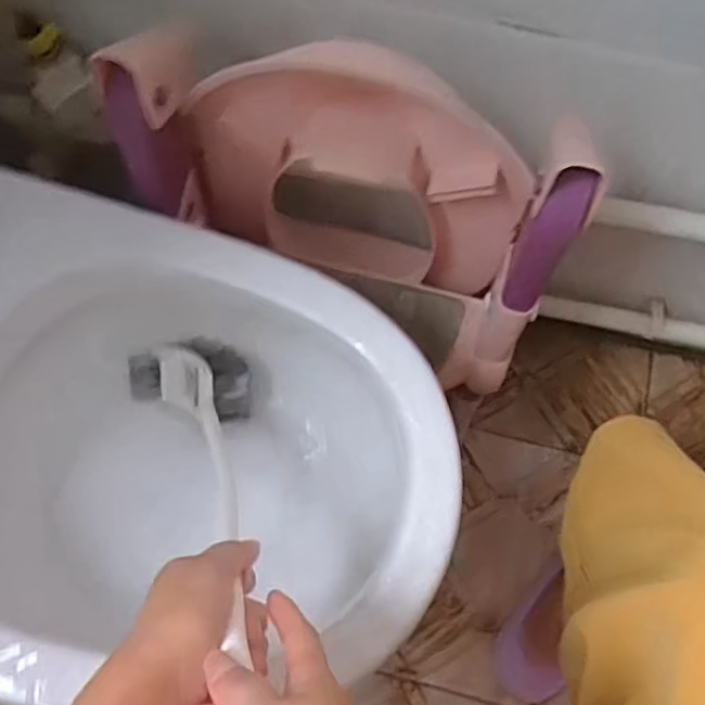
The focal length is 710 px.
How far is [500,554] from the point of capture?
0.82 meters

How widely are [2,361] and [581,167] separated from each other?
17.65 inches

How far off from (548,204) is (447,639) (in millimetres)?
539

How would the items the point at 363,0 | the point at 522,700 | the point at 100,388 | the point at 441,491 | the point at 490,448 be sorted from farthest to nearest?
the point at 490,448, the point at 522,700, the point at 100,388, the point at 363,0, the point at 441,491

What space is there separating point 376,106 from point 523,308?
190mm

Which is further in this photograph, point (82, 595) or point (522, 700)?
point (522, 700)

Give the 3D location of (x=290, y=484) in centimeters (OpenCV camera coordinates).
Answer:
(-5.5, 11.6, 62.3)

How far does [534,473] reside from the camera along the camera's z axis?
855mm

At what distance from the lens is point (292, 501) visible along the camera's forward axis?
0.62 metres

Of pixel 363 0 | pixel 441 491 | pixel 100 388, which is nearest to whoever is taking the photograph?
pixel 441 491

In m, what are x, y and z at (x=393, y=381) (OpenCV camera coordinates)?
(0.029, 0.020, 0.504)

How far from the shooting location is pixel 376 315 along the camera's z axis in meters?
0.52

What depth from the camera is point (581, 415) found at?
882 millimetres

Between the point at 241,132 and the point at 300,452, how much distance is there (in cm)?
27.4

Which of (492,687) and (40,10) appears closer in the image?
(40,10)

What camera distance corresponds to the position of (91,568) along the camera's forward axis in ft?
1.89

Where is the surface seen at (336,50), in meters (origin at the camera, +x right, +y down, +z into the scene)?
(-0.011, -0.218, 0.510)

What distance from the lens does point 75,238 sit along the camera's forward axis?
57.7 centimetres

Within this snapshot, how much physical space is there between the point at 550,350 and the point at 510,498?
19.4cm

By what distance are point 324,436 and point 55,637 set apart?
0.862 feet

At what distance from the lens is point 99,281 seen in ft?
1.95

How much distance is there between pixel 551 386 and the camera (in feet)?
2.92
